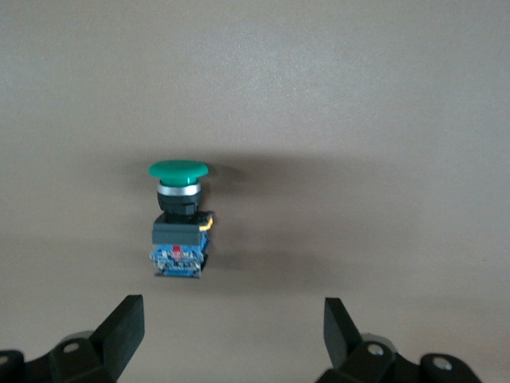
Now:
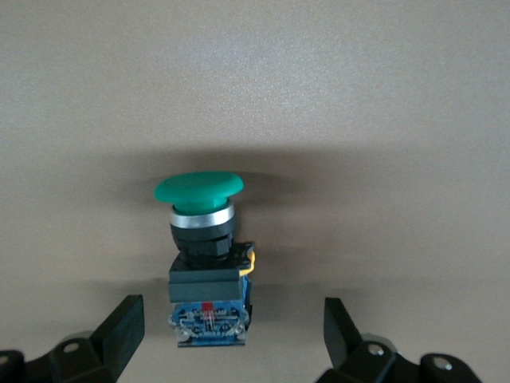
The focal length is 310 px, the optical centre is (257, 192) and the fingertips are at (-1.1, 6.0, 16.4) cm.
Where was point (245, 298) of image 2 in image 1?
[203, 248]
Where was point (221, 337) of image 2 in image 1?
[184, 271]
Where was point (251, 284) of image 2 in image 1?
[209, 241]
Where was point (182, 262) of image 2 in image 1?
[163, 219]
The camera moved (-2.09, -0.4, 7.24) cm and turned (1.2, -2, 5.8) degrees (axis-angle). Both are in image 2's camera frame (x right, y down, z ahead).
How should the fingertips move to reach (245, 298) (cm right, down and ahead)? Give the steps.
In image 1: (203, 248)
Lens distortion: small
With the camera's turn undone = (203, 248) rotated by (-1.2, 2, -5.8) degrees = (220, 259)
Parallax in y = 259 − 298 = -39 px
Pixels from centre = 259 − 192 = 67 px
Depth = (focal length × move down − pixels from centre × move ahead) ÷ parallax = (310 × (-0.4) − 67 × 7.24) ÷ (-39) = (-124 − 485.08) ÷ (-39) = -609.08 ÷ (-39) = 15.6 cm
Right of the camera = (x − centre x) × depth ÷ focal length = (245 − 257) × 15.6 ÷ 310 = -0.6 cm
Down from the camera = (y − centre y) × depth ÷ focal length = (298 − 192) × 15.6 ÷ 310 = 5.3 cm
Offset = (right, down, depth) − fingertips = (-0.6, 5.3, 15.6) − (-1.1, 6.0, 16.4) = (0.5, -0.7, -0.8) cm
Between the fingers? yes
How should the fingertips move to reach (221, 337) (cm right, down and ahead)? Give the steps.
In image 1: (184, 271)
Lens distortion: small
With the camera's turn undone = (184, 271) rotated by (-1.2, 2, -5.8) degrees = (204, 284)
Parallax in y = 284 − 337 = -53 px
Pixels from centre = 284 − 192 = 92 px
Depth = (focal length × move down − pixels from centre × move ahead) ÷ parallax = (310 × (-0.4) − 92 × 7.24) ÷ (-53) = (-124 − 666.08) ÷ (-53) = -790.08 ÷ (-53) = 14.9 cm
Right of the camera = (x − centre x) × depth ÷ focal length = (221 − 257) × 14.9 ÷ 310 = -1.7 cm
Down from the camera = (y − centre y) × depth ÷ focal length = (337 − 192) × 14.9 ÷ 310 = 7.0 cm
Offset = (right, down, depth) − fingertips = (-1.7, 7.0, 14.9) − (-1.1, 6.0, 16.4) = (-0.6, 1.0, -1.5) cm
Between the fingers? yes
